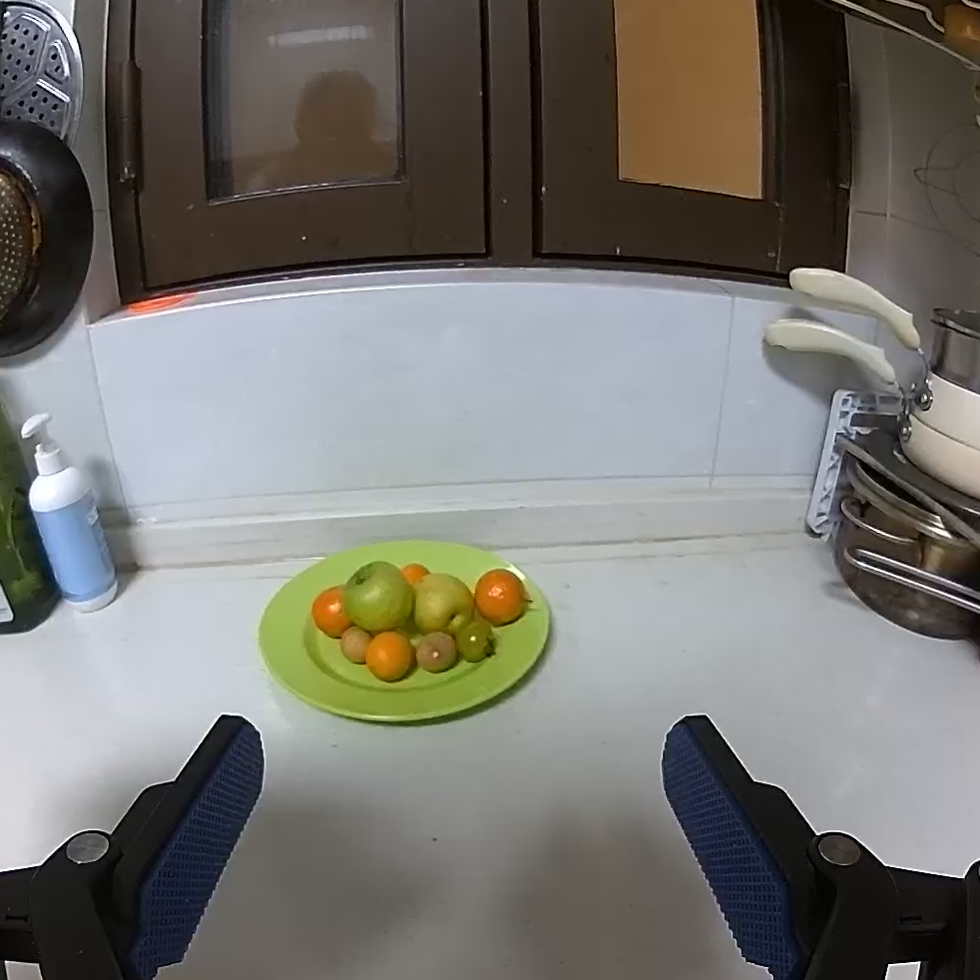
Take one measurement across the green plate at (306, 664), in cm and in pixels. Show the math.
Actual size ≈ 22.1 cm
Edges: (259, 631), (548, 631)
Size in the image = 548 - 259 = 289 px
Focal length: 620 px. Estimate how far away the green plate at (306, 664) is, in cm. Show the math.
Depth = focal length × actual size / size in the image = 620 × 22.1 / 289 = 47.4 cm
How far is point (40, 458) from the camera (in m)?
0.44
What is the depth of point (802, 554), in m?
0.57
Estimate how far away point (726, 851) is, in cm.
8.4
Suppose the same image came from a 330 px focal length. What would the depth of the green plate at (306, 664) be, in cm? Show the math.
Depth = focal length × actual size / size in the image = 330 × 22.1 / 289 = 25.2 cm
